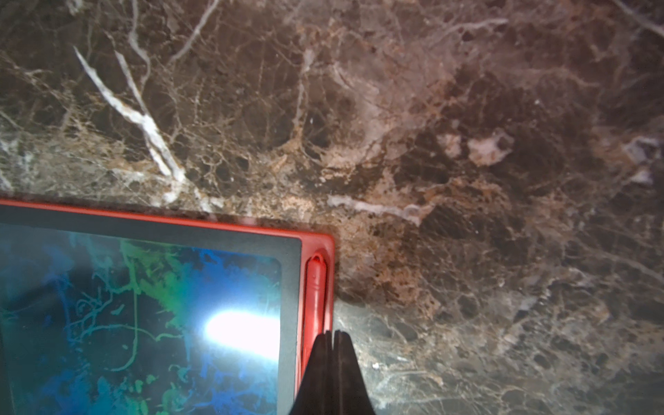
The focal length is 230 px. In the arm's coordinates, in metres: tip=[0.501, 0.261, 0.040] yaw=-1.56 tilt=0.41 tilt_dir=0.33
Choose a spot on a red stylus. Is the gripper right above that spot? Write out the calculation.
Red stylus: pixel (315, 287)
Spot straight below the gripper: (335, 319)
Gap right in the picture ≈ -0.009 m
Gap up in the picture ≈ 0.017 m
Picture right, in the arm's axes = (cos(yaw), sin(yaw)) = (cos(-1.56), sin(-1.56)) = (0.011, -1.000)
Picture up, in the arm's axes = (-sin(yaw), cos(yaw)) = (1.000, 0.011)
Move = gap right × picture right + gap up × picture up = -0.009 × (0.011, -1.000) + 0.017 × (1.000, 0.011) = (0.017, 0.009) m
New position = tip + move = (0.501, 0.261) + (0.017, 0.009) = (0.518, 0.270) m
Length of the move = √(0.017² + 0.009²) = 0.019 m
Lined up (within 0.02 m)? 0.019 < 0.02, so yes
